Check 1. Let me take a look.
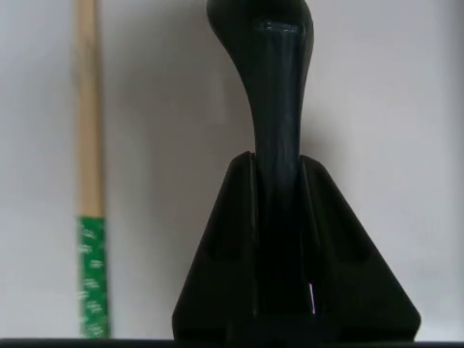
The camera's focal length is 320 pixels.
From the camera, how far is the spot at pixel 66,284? approx. 17.8cm
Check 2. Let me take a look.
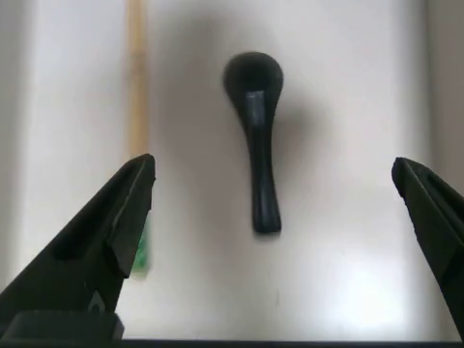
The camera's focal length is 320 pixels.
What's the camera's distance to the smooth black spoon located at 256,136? approx. 22.9cm
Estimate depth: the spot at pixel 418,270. approx. 22.8cm
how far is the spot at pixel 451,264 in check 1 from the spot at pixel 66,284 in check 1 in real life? approx. 21.2cm
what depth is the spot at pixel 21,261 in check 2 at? approx. 24.4cm
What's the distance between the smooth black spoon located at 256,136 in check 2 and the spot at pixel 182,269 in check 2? approx. 11.7cm
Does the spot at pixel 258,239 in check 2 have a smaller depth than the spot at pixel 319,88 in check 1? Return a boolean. false
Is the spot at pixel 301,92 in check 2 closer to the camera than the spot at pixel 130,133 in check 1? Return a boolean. false
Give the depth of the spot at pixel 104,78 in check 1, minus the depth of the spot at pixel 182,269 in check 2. -6.6cm
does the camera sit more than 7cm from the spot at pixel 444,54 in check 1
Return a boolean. true
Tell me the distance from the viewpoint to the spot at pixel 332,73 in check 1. approx. 17.4cm
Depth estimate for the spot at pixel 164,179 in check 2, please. approx. 25.8cm
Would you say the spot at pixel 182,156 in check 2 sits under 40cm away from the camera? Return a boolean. true
